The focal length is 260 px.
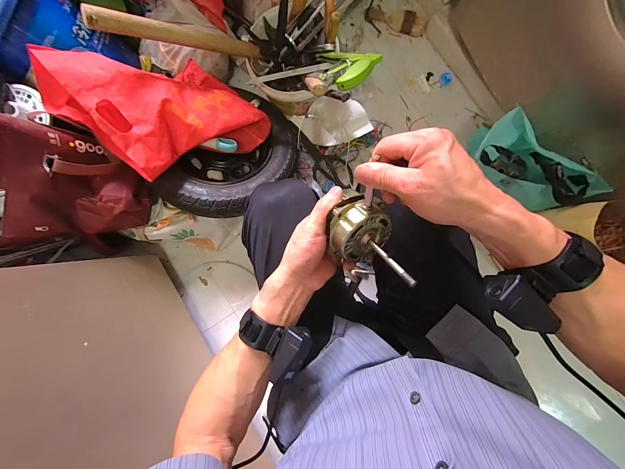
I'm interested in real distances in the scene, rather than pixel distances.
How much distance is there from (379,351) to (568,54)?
0.590 m

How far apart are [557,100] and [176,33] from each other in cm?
76.0

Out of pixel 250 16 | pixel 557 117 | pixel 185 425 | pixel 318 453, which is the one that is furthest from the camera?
pixel 250 16

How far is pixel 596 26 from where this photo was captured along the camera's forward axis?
400mm

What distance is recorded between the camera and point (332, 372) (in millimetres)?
362

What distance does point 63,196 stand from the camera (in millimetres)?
543

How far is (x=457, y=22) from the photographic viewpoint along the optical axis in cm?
66.9

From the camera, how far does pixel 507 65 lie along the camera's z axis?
574mm

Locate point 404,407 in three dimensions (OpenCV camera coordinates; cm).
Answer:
(9.1, 17.2, 26.3)

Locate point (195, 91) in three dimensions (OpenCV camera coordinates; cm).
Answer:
(-26.2, -32.0, 58.8)

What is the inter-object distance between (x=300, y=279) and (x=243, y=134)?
0.482 metres

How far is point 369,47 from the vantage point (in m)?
0.789

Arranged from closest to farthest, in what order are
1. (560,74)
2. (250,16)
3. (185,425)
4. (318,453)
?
1. (318,453)
2. (185,425)
3. (560,74)
4. (250,16)

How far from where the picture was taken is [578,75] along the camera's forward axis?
459mm

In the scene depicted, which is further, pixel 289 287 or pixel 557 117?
pixel 557 117

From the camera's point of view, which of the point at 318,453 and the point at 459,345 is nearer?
the point at 318,453

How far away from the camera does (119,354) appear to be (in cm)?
59.3

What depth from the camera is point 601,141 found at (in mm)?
518

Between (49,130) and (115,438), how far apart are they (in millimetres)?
646

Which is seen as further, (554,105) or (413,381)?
(554,105)

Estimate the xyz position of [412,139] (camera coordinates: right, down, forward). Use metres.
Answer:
(0.091, -0.087, 0.241)

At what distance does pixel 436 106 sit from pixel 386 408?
2.630 ft

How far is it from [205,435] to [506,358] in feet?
1.258
